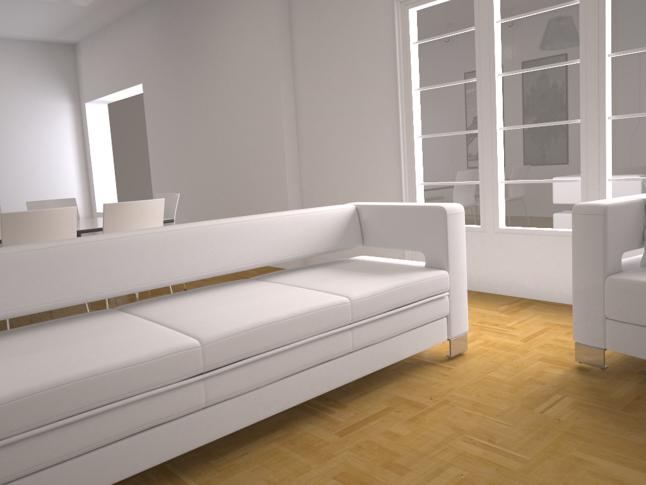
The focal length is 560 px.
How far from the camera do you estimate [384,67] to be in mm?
5027

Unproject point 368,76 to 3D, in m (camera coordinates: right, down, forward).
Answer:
(0.42, -1.42, 5.18)

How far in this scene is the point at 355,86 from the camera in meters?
5.31

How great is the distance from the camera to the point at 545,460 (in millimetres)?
2009

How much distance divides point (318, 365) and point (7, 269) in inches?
50.5

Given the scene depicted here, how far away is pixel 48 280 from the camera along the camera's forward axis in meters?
2.22

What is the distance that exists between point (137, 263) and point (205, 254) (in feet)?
1.11

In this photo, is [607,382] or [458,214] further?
[458,214]

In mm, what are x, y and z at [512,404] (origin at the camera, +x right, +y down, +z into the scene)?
(840, 769, 2478)

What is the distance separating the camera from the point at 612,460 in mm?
1987

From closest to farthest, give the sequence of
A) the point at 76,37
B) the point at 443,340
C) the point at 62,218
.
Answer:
1. the point at 443,340
2. the point at 62,218
3. the point at 76,37

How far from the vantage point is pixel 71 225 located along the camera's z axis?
154 inches

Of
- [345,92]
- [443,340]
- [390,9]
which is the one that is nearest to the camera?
[443,340]

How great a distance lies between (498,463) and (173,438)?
1.15 meters

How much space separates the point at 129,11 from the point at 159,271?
689cm

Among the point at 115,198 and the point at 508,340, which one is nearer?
the point at 508,340

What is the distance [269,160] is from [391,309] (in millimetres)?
3766

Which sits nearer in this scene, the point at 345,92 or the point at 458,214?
the point at 458,214

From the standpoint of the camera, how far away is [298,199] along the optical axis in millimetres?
6087

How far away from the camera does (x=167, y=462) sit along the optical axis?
2.16 meters

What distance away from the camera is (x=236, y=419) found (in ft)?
6.92

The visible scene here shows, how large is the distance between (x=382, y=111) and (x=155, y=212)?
221 cm

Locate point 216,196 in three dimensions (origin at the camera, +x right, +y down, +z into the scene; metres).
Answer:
(-1.34, -0.44, 7.04)
